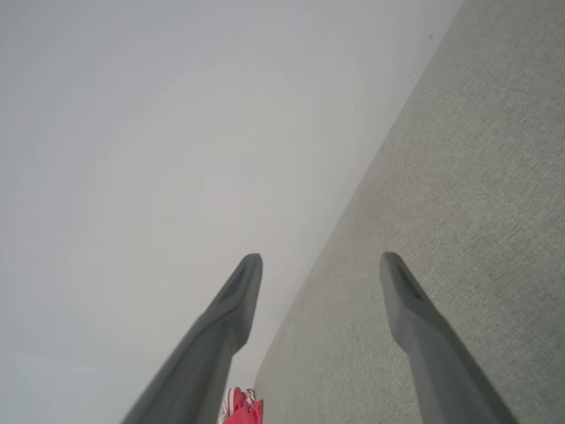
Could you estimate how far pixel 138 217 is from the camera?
2.276ft

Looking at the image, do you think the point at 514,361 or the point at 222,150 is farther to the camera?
the point at 222,150

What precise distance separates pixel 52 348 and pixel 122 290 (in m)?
0.40

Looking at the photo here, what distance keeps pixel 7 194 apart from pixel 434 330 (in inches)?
34.41

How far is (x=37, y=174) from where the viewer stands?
644 mm

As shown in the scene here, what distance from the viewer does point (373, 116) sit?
54.3cm

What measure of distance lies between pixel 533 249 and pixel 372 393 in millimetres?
167

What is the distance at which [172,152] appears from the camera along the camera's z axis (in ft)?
2.00

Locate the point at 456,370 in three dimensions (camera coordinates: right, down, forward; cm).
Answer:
(3.8, 3.5, 6.0)

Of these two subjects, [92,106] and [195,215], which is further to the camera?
[195,215]

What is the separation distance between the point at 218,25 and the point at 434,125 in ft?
1.34

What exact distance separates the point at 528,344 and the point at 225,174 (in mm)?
572

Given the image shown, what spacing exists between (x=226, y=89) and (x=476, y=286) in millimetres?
511

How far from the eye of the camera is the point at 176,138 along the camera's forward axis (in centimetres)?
59.3

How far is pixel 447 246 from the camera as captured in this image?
192 mm

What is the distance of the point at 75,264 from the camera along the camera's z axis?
77.6 cm

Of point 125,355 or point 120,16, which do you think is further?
point 125,355

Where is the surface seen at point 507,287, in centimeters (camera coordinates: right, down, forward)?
(12.1, 4.1, 14.3)

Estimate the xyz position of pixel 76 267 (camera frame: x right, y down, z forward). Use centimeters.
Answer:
(-51.6, 14.0, 78.0)

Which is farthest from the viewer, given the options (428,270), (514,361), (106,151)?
(106,151)

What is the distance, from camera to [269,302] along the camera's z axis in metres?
0.82

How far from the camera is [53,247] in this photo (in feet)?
2.45

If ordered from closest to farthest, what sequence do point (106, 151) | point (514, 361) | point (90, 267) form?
point (514, 361) → point (106, 151) → point (90, 267)
